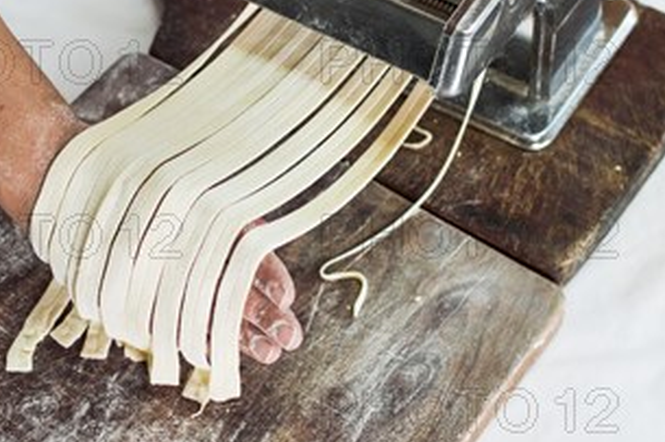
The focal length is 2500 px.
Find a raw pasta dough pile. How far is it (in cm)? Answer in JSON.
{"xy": [206, 197], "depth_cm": 139.8}
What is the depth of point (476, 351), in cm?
140.1
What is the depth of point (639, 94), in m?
1.557
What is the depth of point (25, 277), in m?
1.443
